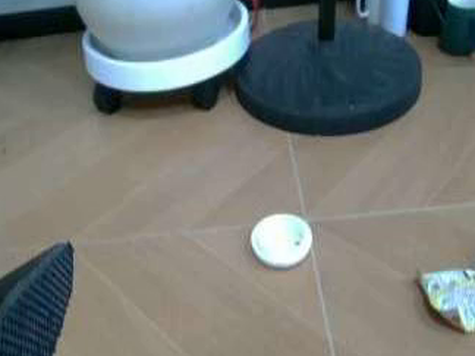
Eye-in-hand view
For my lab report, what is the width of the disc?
9.7 centimetres, roughly.
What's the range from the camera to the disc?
73.2 centimetres from the camera.
